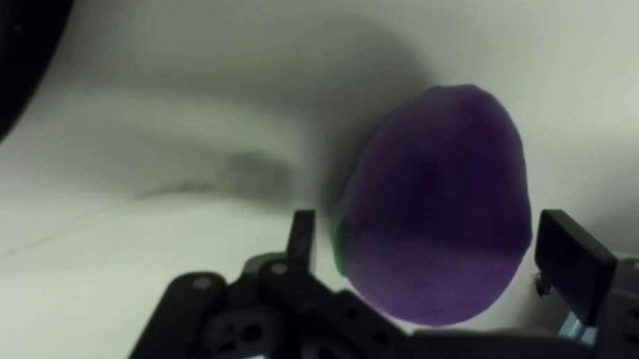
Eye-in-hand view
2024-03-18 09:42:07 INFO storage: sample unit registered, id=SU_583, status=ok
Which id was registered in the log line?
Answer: The registered id was SU_583.
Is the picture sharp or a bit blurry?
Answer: A bit blurry
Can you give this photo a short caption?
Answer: Gripper around a purple object
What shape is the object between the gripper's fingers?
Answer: Rounded, like an egg
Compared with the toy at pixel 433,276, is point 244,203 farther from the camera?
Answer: yes
